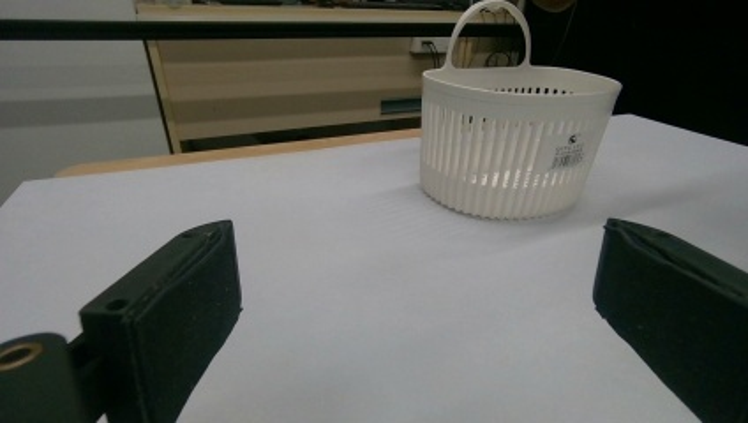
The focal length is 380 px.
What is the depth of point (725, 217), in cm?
32.3
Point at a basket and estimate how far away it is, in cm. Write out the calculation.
Location: (516, 147)
Edge pixels: (423, 84), (596, 150)
Size in the image = √((596 − 423)² + (150 − 84)²) = 185 px
Physical size ≈ 14.3 cm
Depth = focal length × physical size ÷ size in the image = 380 × 14.3 ÷ 185 = 29.4 cm
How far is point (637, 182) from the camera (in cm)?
38.6
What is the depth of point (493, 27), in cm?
139.3
